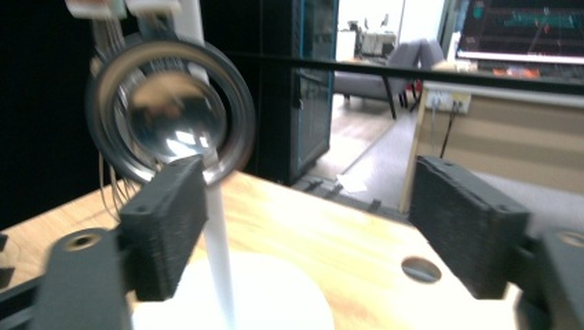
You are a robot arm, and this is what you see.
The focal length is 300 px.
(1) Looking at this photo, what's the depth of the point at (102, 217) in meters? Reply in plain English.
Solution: I'd say 0.48 metres.
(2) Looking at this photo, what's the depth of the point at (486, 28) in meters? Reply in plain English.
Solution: I'd say 1.37 metres.
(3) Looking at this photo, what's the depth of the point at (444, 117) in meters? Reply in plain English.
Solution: I'd say 1.35 metres.
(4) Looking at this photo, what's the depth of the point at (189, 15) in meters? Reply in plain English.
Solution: I'd say 0.16 metres.
